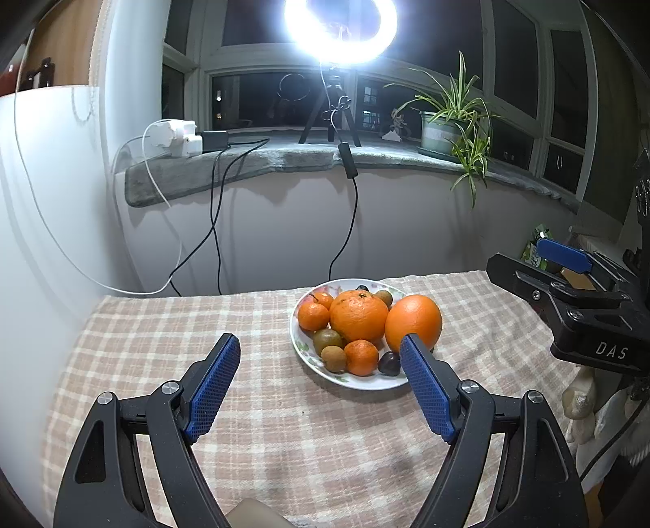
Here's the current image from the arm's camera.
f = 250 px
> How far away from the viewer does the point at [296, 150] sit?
The depth at the point at [296, 150] is 41.0cm.
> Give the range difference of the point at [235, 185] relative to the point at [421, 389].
The difference in camera distance, the point at [235, 185] minus the point at [421, 389], is 33.9cm.
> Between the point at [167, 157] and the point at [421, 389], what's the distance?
Measured in 3D, the distance from the point at [167, 157] to the point at [421, 389] is 51.2cm.
